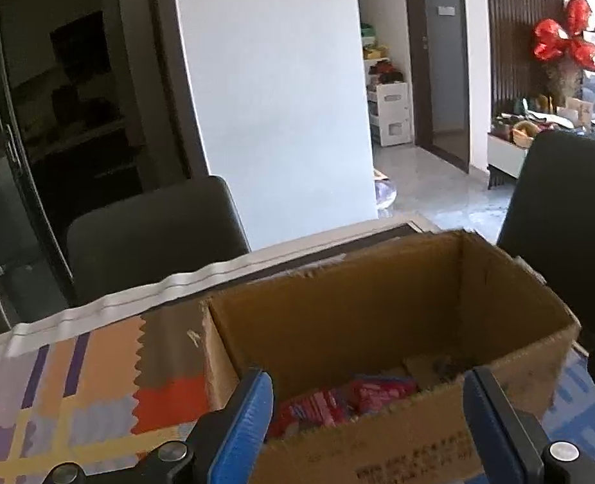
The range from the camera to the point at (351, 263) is 0.32 m.
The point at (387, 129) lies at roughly 3.51 m from the camera.
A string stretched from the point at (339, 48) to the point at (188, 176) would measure 0.70 m.
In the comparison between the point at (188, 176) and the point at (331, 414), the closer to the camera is the point at (331, 414).
